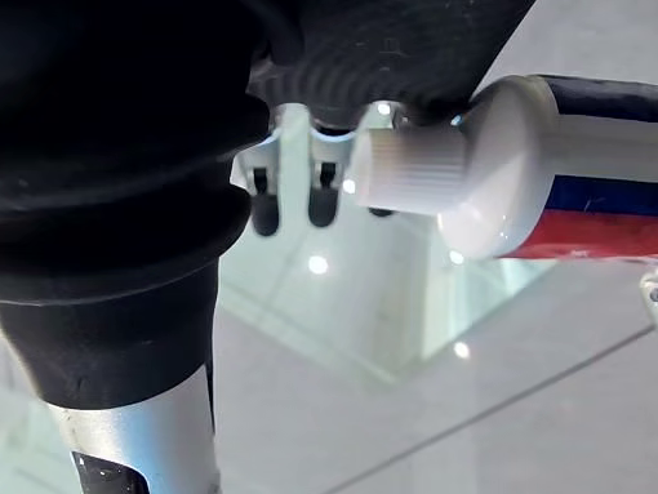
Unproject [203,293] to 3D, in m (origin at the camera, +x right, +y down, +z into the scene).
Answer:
(-0.025, 0.009, 0.076)

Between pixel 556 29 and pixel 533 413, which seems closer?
pixel 556 29

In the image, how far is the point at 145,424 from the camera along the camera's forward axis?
78 mm

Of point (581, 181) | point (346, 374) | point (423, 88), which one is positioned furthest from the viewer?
point (346, 374)

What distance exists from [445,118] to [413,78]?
30mm

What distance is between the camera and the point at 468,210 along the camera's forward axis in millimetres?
123

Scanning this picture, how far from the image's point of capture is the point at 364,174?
12.2 cm

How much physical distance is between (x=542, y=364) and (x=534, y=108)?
2.621ft

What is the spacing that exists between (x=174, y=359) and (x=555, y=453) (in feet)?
3.446

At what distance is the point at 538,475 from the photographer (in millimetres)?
902

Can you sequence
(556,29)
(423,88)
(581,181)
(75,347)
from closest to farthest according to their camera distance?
(75,347)
(423,88)
(581,181)
(556,29)

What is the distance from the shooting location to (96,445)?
0.073 m

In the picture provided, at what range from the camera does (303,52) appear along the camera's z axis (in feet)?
0.224

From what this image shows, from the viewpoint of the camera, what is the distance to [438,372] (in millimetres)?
824

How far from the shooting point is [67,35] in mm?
37

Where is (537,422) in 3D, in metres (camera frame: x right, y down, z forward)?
(0.445, 0.378, 0.841)

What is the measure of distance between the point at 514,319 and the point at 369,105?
74.1 centimetres

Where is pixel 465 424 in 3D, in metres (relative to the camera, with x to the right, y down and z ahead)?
(0.308, 0.405, 0.877)

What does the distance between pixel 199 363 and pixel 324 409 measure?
91.5 centimetres

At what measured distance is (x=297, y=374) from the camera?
885 mm

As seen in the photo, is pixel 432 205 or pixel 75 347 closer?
pixel 75 347
